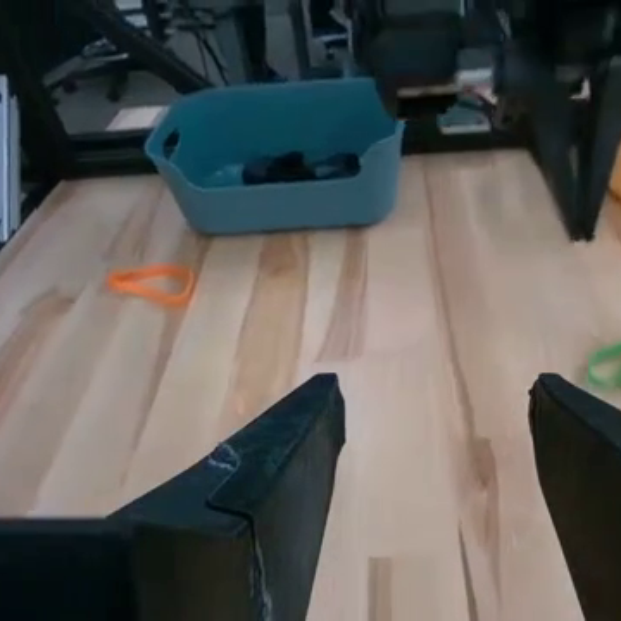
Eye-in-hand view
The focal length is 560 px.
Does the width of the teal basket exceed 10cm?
yes
